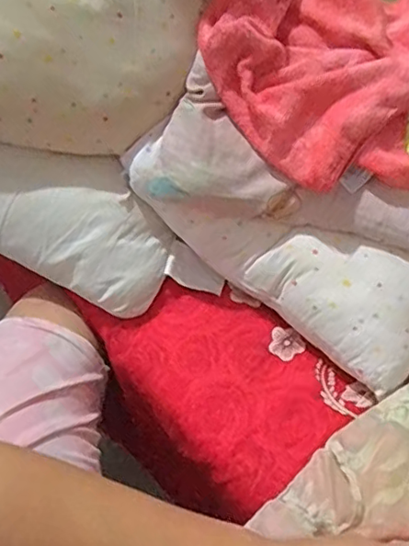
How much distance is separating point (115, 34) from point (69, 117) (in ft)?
0.334

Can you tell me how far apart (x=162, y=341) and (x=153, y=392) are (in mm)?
57

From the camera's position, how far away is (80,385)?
2.081 feet

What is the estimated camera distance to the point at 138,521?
37.5 cm

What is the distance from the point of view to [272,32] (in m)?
0.580

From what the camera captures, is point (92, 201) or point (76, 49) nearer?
point (76, 49)

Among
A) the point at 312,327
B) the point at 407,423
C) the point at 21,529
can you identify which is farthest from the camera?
the point at 312,327

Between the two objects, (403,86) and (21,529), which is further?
(403,86)

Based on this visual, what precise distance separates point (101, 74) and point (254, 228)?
235 mm

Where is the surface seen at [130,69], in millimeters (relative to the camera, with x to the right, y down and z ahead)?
(-80, -221, 603)

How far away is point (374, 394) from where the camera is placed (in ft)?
2.040

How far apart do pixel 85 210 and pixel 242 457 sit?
1.041 ft

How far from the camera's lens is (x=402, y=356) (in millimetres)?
607

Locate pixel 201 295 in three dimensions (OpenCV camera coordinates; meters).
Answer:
(-0.004, 0.027, 0.691)

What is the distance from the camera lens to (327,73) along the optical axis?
0.581 metres

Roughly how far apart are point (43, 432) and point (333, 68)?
0.471 metres

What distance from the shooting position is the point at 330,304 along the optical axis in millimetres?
611

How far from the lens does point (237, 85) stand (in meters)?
0.586

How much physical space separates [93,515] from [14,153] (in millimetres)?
421

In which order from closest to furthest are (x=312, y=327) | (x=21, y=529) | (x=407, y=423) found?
(x=21, y=529)
(x=407, y=423)
(x=312, y=327)

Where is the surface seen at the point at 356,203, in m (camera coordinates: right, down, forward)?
(0.161, -0.074, 0.612)

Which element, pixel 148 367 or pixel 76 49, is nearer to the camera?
pixel 76 49

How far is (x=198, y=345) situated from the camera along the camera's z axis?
660 mm
